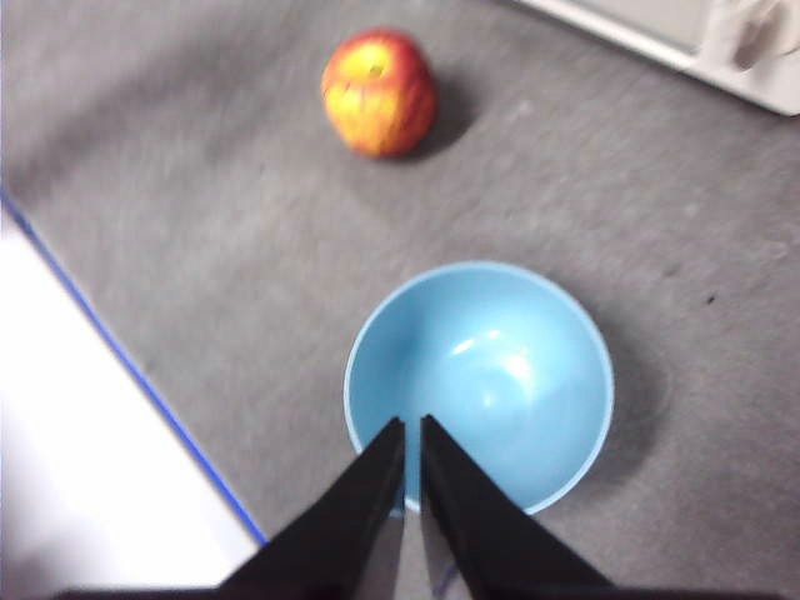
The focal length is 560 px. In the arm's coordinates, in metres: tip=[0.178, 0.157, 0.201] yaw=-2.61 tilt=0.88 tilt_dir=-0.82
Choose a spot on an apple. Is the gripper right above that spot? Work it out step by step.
Apple: pixel (379, 88)
Going straight down, the gripper lands at: (503, 524)
Error right in the image ≈ -0.048 m
Error up in the image ≈ 0.231 m
Image right, in the arm's axes = (cos(yaw), sin(yaw)) = (cos(-2.61), sin(-2.61)) = (-0.862, -0.507)
Image up, in the arm's axes = (-sin(yaw), cos(yaw)) = (0.507, -0.862)
Move = error right * image right + error up * image up = -0.048 * (-0.862, -0.507) + 0.231 * (0.507, -0.862) = (0.158, -0.175) m
New position = tip + move = (0.178, 0.157) + (0.158, -0.175) = (0.336, -0.018) m
Length of the move = sqrt(0.158^2 + (-0.175)^2) = 0.236 m
Lined up (within 0.02 m)? 0.236 >= 0.02, so no
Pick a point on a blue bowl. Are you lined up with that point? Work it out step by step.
Blue bowl: pixel (481, 346)
Going straight down, the gripper lands at: (503, 524)
Error right in the image ≈ -0.004 m
Error up in the image ≈ 0.089 m
Image right, in the arm's axes = (cos(yaw), sin(yaw)) = (cos(-2.61), sin(-2.61)) = (-0.862, -0.507)
Image up, in the arm's axes = (-sin(yaw), cos(yaw)) = (0.507, -0.862)
Move = error right * image right + error up * image up = -0.004 * (-0.862, -0.507) + 0.089 * (0.507, -0.862) = (0.049, -0.075) m
New position = tip + move = (0.178, 0.157) + (0.049, -0.075) = (0.227, 0.082) m
Length of the move = sqrt(0.049^2 + (-0.075)^2) = 0.090 m
Lined up (within 0.02 m)? 0.090 >= 0.02, so no
